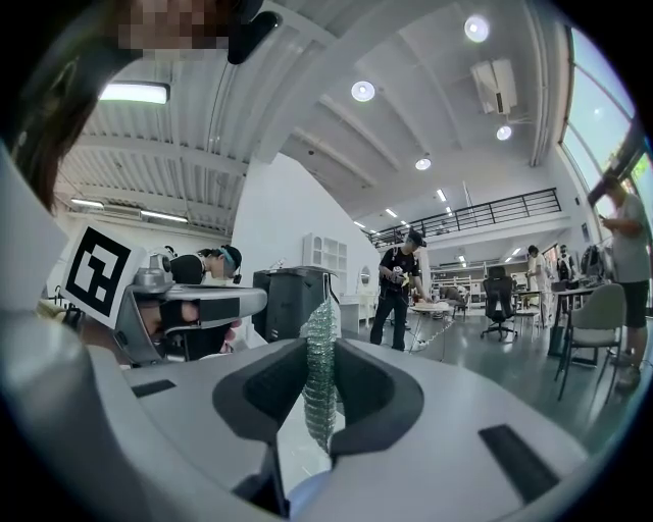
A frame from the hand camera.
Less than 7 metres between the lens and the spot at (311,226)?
yes

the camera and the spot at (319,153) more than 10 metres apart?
no

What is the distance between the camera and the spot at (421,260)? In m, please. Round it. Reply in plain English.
Roughly 4.8 metres.

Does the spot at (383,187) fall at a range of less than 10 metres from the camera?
yes

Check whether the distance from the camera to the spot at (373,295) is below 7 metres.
yes

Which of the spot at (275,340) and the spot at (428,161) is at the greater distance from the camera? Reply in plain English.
The spot at (428,161), I'd say.

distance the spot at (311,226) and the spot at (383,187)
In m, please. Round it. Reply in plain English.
My estimate is 5.1 metres.

